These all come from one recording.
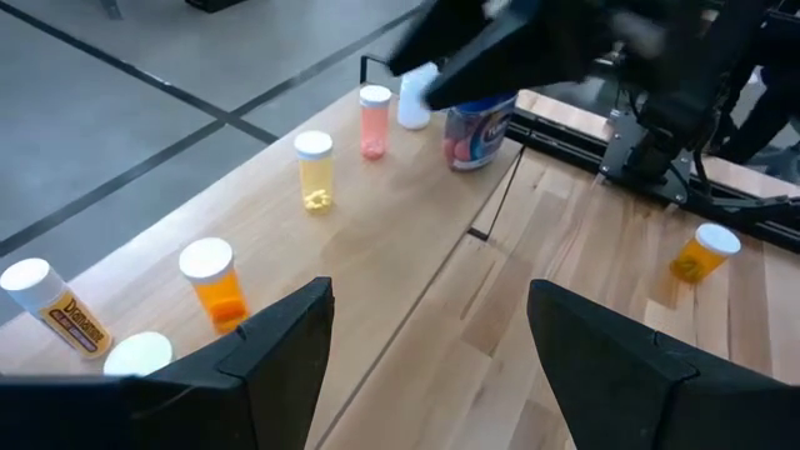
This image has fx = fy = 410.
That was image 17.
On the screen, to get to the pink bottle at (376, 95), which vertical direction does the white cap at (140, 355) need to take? up
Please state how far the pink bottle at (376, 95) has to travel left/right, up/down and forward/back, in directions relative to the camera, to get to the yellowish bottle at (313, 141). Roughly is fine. left: 4 centimeters / down: 5 centimeters / back: 5 centimeters
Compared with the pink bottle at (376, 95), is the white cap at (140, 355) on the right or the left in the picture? left
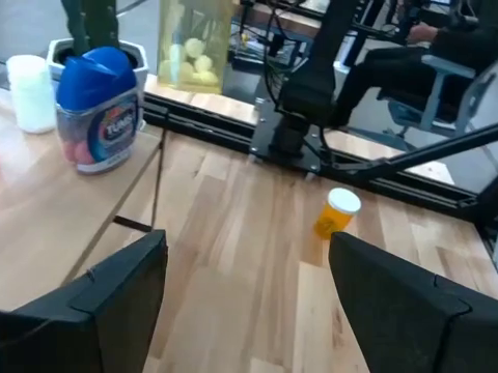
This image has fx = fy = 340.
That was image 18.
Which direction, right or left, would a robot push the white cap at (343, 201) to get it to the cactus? left
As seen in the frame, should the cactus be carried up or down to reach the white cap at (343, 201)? down
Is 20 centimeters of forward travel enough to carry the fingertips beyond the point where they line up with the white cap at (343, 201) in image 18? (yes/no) no
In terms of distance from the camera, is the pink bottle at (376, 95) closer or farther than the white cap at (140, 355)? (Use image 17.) farther
